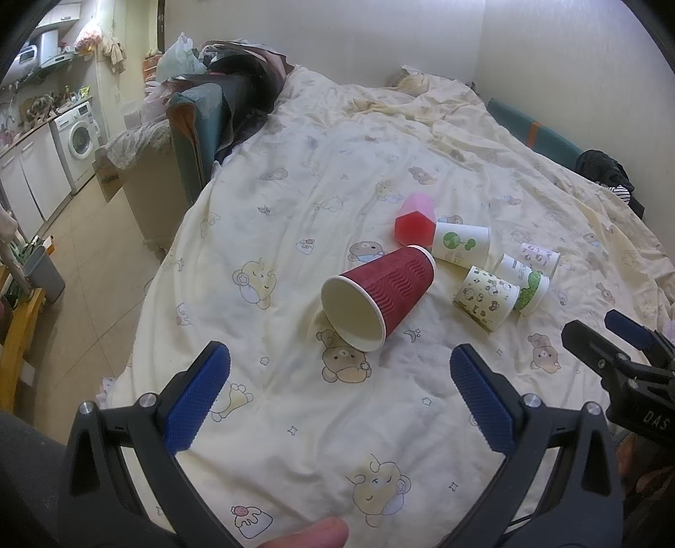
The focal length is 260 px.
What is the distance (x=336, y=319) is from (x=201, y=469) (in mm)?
197

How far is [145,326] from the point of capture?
23.3 centimetres

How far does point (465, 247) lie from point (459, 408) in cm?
20.9

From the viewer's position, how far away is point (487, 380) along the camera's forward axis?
0.247 ft

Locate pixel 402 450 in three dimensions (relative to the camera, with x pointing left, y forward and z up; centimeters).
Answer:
(-5.5, 18.1, -15.6)

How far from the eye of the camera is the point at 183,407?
0.065m

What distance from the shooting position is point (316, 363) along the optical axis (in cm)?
24.5

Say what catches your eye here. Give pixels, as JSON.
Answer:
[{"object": "washing machine", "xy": [80, 135]}]

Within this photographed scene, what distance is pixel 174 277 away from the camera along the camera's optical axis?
0.244 m

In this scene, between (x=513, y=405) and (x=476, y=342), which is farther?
(x=476, y=342)

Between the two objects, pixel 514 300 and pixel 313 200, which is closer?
pixel 514 300

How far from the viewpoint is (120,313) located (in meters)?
0.757

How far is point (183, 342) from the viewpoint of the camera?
0.679 feet

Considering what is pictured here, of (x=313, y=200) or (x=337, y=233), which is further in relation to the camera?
(x=313, y=200)

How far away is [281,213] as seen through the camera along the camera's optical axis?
374mm

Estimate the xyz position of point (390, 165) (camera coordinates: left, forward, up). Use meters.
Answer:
(-0.118, 0.557, 0.244)

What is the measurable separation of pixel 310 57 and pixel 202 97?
116.9 cm

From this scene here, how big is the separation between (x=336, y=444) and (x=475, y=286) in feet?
0.756
